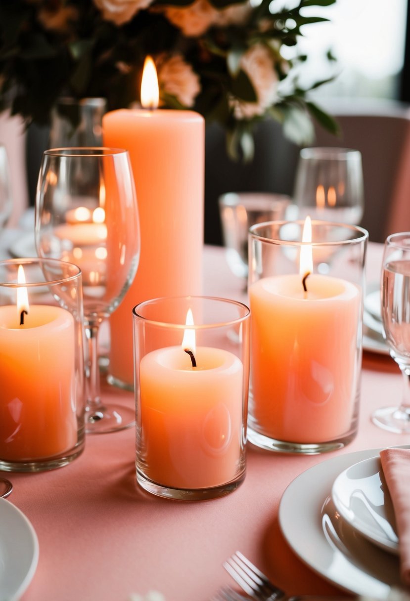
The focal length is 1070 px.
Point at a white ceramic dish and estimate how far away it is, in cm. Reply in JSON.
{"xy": [367, 503], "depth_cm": 64.6}
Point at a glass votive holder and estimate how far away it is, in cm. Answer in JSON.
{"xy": [305, 334], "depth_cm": 74.3}
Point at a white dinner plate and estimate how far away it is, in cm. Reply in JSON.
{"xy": [334, 533], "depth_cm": 63.1}
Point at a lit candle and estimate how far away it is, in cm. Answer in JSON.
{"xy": [160, 210], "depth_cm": 83.7}
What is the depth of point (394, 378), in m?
0.883
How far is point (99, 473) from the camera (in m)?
0.738
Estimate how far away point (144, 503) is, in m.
0.697
